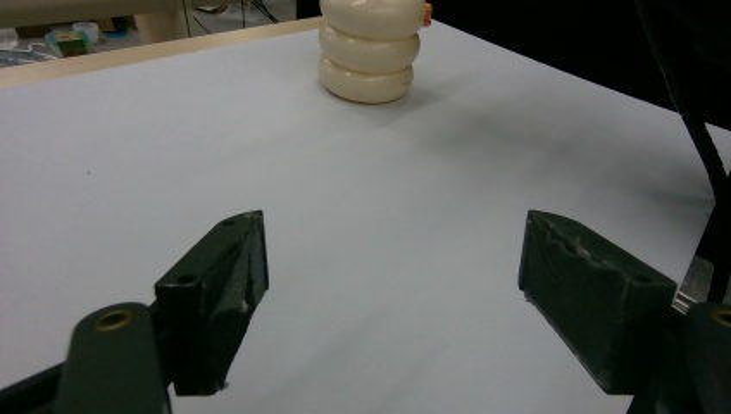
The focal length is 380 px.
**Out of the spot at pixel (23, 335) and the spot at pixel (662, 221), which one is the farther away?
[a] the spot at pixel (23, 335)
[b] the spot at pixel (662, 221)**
b

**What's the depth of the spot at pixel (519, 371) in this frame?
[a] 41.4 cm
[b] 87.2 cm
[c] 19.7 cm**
c

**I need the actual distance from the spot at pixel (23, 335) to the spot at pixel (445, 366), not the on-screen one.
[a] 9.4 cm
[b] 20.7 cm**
b

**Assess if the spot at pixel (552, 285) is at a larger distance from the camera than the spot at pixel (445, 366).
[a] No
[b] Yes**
a

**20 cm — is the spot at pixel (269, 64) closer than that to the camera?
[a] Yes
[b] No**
b

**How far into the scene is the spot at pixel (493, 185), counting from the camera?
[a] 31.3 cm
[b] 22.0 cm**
a

